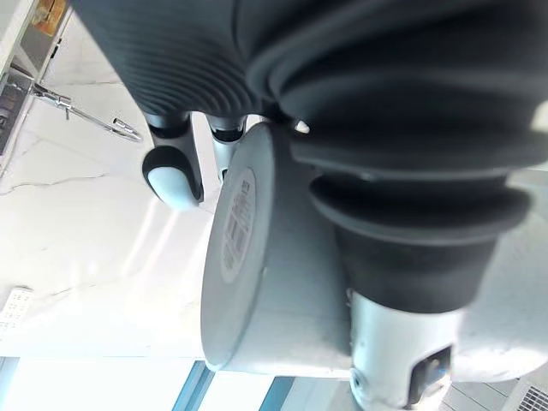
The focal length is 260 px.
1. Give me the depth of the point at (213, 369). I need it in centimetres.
about 9.3 centimetres
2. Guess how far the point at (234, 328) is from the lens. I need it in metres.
about 0.083 metres
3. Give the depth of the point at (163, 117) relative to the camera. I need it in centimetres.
about 9.9 centimetres
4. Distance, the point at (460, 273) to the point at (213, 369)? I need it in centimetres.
about 8.4 centimetres
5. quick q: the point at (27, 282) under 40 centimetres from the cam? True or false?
false
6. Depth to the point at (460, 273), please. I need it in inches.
about 2.4 inches
